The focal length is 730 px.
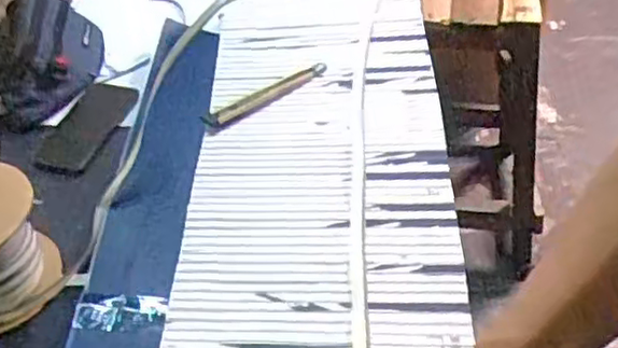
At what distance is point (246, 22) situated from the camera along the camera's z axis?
84.7cm

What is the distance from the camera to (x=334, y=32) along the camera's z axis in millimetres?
832

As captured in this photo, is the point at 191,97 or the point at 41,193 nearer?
the point at 191,97

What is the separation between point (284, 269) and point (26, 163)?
49.1cm

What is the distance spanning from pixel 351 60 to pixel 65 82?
43.2cm

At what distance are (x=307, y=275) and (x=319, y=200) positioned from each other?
8.3cm

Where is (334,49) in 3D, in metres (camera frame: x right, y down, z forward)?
(0.028, -0.138, 0.805)

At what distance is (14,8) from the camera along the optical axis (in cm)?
112.2

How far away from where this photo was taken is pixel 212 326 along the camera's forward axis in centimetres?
55.2

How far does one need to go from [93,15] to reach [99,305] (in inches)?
26.68

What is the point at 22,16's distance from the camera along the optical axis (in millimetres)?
1093

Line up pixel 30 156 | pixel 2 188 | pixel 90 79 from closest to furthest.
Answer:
pixel 2 188, pixel 30 156, pixel 90 79

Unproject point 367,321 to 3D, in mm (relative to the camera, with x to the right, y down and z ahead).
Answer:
(44, 110, 549)

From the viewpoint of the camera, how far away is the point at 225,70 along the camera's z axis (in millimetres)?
780

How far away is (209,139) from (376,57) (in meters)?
0.213

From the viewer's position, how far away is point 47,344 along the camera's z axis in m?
0.760

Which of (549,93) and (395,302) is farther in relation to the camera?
(549,93)

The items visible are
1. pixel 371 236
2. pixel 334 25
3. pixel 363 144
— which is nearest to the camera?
pixel 371 236

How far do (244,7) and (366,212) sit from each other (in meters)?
0.361

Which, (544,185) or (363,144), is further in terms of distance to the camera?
(544,185)

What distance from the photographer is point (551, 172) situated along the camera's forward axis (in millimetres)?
2032

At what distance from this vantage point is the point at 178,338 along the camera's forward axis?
545 mm

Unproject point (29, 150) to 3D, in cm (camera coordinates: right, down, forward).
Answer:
(-36.5, -3.1, 93.3)
